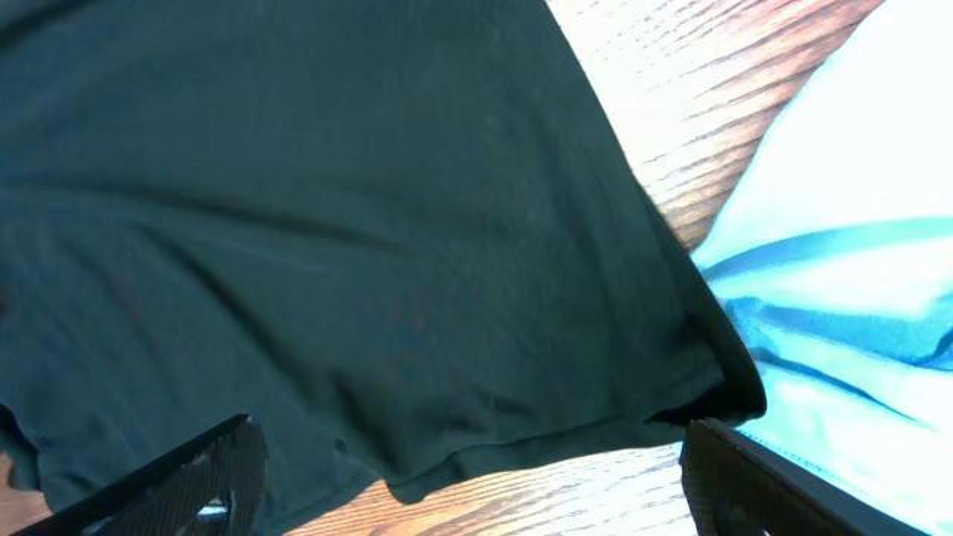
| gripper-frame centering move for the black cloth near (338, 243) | Left 76 mm and down 30 mm. |
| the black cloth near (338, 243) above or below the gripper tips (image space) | Above. |
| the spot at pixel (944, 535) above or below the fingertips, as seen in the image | Below. |
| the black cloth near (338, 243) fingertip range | 197 mm. |
